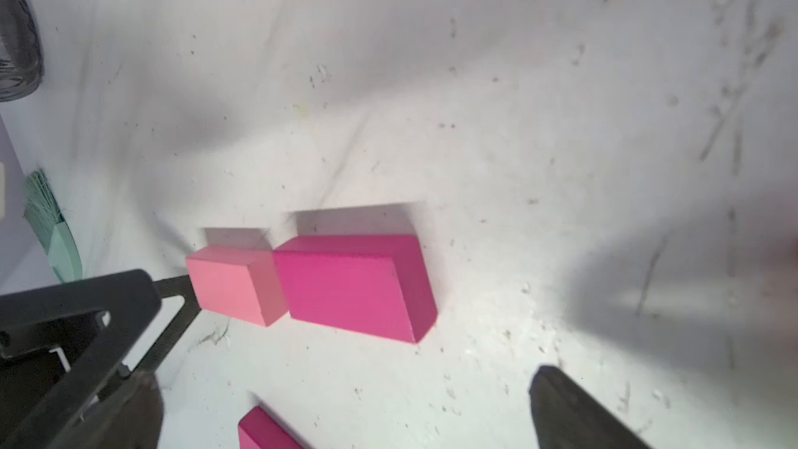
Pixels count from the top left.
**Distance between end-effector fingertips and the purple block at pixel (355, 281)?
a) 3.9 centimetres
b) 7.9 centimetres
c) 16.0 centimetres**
a

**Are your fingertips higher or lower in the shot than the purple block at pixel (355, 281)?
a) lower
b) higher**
a

